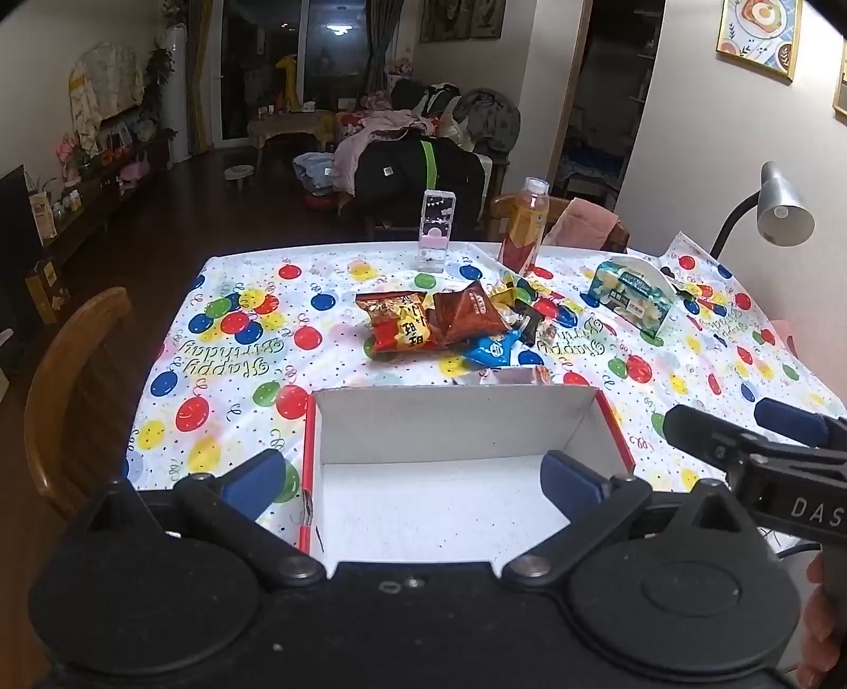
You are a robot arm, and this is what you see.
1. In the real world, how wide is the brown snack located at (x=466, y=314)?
3.4 inches
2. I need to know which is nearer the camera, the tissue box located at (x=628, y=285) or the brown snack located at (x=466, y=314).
the brown snack
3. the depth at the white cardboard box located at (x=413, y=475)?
15.6 inches
